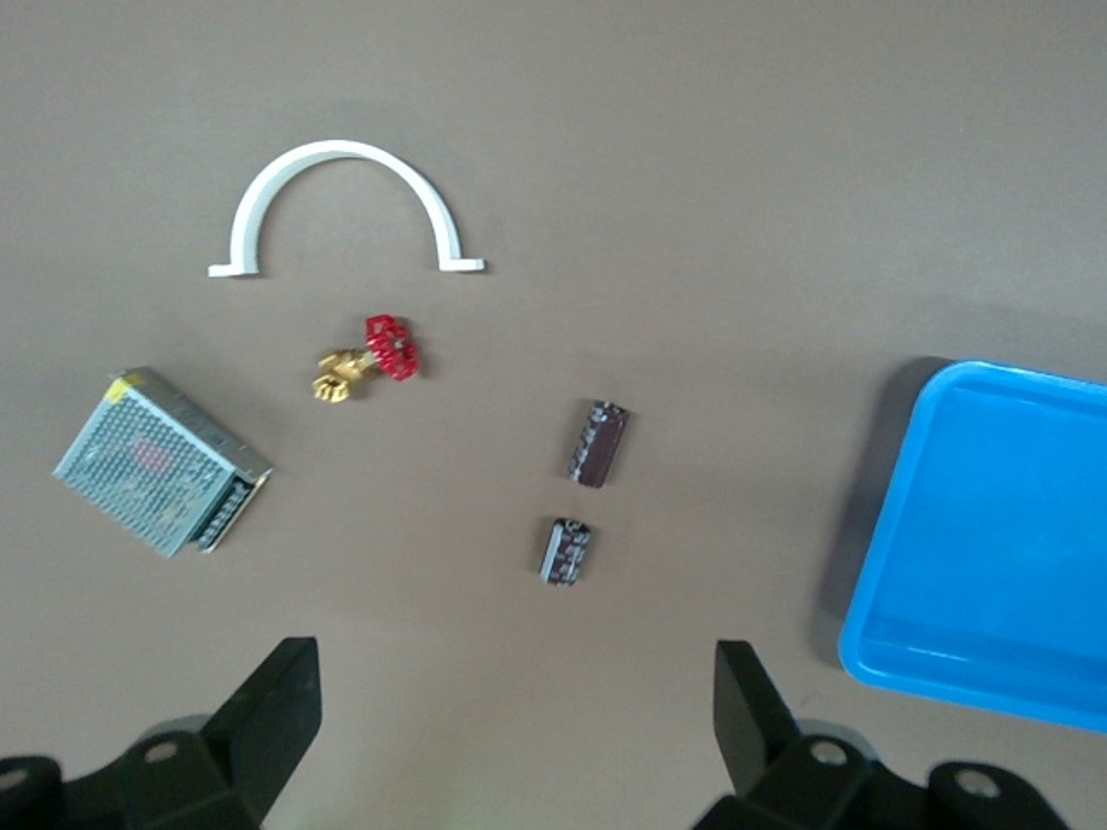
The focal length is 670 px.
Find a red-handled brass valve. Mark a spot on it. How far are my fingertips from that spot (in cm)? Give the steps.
Where the fingertips would meet: pixel (516, 675), depth ≈ 16.4 cm
Red-handled brass valve: pixel (390, 353), depth ≈ 47.6 cm
Forward = object depth - fingertip depth = 47.6 - 16.4 = 31.2 cm
Right of the fingertips ≈ -10.9 cm
Down from the fingertips ≈ -11.1 cm
Straight-line distance = √(forward² + right² + down²) = √(31.2² + (-10.9)² + (-11.1)²) = 34.9 cm
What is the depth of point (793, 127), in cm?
47.0
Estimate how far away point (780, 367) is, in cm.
50.6
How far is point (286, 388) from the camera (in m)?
0.529
